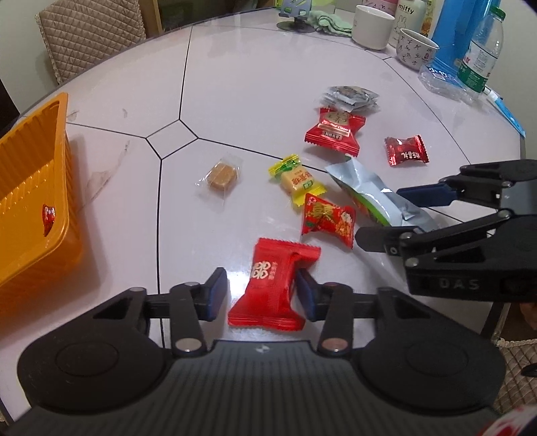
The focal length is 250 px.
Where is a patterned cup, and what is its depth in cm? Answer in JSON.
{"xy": [416, 50], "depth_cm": 33.3}
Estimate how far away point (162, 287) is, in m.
0.172
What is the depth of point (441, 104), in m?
0.322
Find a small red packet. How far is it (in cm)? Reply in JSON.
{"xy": [323, 215], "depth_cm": 18.4}
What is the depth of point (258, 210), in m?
0.207
